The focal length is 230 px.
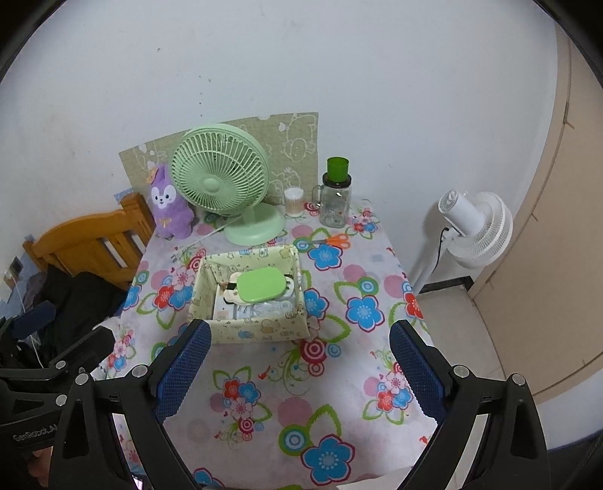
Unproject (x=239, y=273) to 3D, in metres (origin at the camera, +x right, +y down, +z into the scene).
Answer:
(-0.119, 0.032, 0.450)

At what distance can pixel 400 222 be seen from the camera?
32.39 inches

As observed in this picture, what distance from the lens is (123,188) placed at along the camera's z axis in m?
0.572

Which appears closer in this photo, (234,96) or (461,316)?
(234,96)

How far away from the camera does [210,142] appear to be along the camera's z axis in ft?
1.160

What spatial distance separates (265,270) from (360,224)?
32.1 centimetres

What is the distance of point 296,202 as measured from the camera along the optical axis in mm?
622

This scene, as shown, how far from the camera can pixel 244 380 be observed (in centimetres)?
36.4

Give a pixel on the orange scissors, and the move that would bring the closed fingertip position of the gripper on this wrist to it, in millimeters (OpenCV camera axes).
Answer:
(334,239), offset (87, -83, 463)

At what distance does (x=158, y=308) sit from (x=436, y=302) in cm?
142.9

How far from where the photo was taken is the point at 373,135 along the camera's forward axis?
0.574m

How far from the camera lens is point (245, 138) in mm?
361

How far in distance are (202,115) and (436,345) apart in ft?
4.789

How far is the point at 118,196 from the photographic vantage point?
1.925ft

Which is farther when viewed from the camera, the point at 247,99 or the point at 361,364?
the point at 247,99

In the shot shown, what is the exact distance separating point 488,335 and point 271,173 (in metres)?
1.511

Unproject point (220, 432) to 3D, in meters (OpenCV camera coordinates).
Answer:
(-0.135, 0.296, 0.296)

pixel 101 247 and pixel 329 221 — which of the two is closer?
pixel 329 221

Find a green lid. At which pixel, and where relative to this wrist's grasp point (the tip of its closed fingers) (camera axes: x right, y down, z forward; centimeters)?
(337, 170), offset (8.6, -23.8, 37.5)
